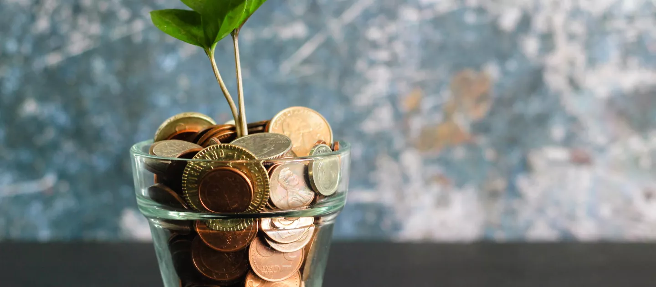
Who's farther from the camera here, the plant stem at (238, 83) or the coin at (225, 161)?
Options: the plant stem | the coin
the plant stem
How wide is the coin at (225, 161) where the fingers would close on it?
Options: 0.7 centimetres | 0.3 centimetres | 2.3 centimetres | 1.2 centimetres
2.3 centimetres
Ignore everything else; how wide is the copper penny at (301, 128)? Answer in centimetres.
2.1 centimetres
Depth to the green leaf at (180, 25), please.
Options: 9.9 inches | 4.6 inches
9.9 inches
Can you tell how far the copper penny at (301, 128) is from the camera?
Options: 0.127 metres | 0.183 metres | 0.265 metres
0.265 metres
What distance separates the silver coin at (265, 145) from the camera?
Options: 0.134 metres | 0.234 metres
0.234 metres
